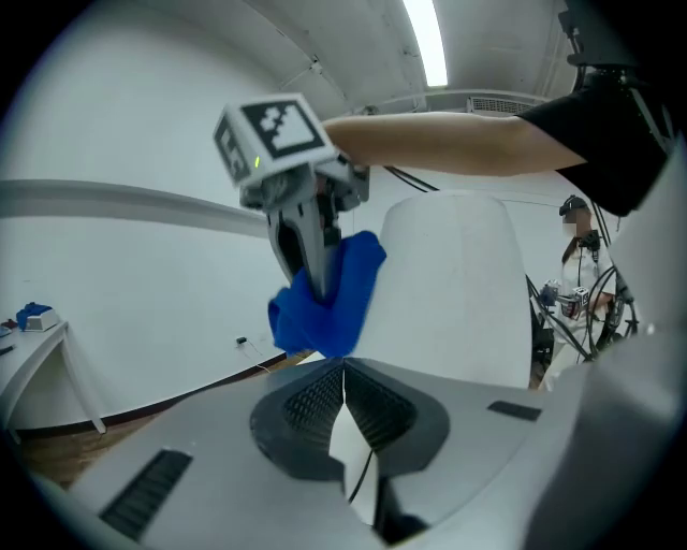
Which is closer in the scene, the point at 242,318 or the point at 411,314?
the point at 411,314

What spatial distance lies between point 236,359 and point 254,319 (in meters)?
0.395

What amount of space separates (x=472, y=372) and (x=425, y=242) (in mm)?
100

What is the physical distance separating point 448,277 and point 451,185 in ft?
8.486

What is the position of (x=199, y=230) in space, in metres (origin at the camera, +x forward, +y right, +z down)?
(0.914, -1.024, -0.320)

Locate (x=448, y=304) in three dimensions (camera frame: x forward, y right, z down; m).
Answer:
(0.100, 0.073, 0.020)

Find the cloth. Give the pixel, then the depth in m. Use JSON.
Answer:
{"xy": [337, 323], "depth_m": 0.145}

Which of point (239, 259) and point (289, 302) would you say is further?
point (239, 259)

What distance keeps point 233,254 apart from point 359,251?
136.6cm

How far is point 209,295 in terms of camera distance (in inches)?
39.92

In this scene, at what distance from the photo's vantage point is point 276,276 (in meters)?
1.552

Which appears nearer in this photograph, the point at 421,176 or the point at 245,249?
the point at 245,249

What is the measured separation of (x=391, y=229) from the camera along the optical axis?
15.6cm

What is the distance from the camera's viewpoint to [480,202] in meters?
0.101

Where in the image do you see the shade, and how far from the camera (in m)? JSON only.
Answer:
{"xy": [457, 290], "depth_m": 0.097}

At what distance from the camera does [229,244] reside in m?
1.126

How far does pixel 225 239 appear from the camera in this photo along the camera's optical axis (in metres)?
1.101

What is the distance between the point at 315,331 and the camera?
0.139m

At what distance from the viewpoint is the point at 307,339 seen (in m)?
0.138
